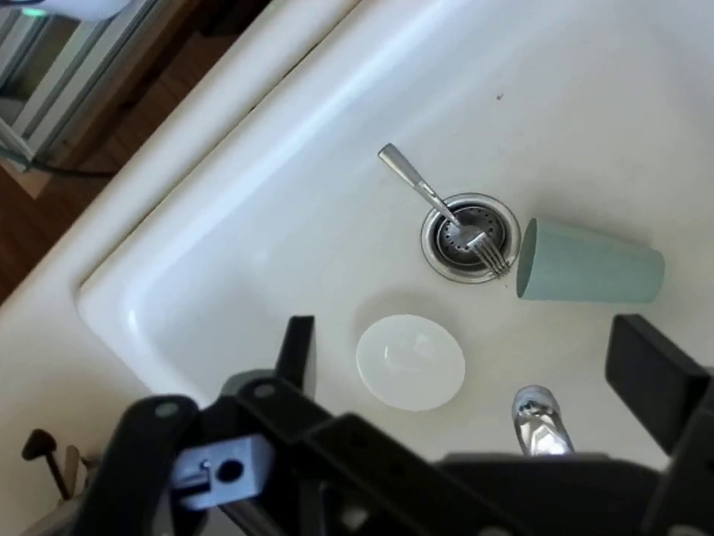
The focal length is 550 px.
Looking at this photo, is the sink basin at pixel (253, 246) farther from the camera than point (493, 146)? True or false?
true
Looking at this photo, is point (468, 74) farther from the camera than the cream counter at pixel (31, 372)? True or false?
false
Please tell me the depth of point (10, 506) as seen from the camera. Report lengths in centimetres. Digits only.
78.2
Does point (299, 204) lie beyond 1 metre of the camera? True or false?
false
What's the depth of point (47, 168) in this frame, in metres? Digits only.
0.706
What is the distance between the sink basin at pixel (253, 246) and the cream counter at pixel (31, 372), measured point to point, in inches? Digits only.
11.7
